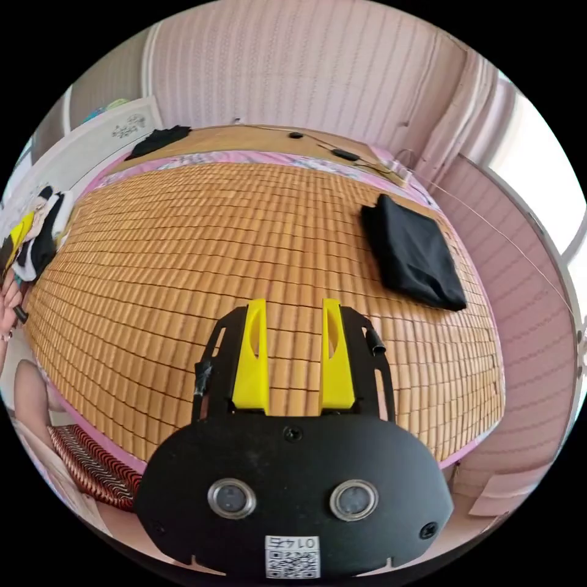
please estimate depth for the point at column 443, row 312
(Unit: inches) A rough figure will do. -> 13
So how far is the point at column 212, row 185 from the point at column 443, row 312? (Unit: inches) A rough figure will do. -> 30
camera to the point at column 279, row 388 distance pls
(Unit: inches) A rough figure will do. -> 9
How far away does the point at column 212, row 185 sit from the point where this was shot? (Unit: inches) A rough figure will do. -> 18
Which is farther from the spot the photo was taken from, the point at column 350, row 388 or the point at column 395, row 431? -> point at column 350, row 388
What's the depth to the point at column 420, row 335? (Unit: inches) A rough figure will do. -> 12
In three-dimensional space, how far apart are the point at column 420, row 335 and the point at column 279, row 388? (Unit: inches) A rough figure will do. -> 12
